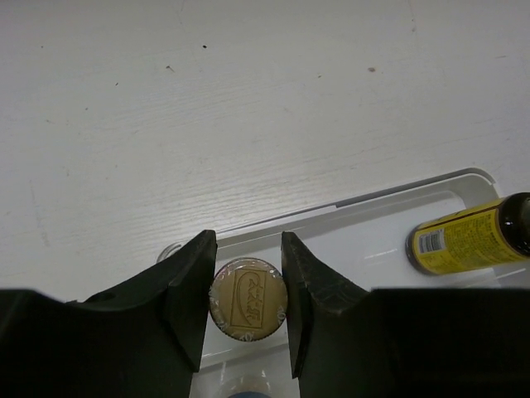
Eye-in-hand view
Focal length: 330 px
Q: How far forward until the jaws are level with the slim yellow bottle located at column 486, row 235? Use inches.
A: 0.9 in
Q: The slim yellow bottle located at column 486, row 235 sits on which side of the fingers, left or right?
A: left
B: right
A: B
